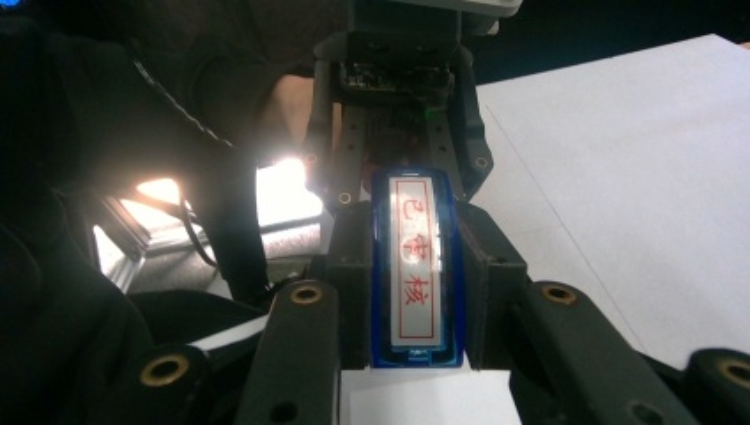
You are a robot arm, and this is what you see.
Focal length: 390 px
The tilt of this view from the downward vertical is 46 degrees.
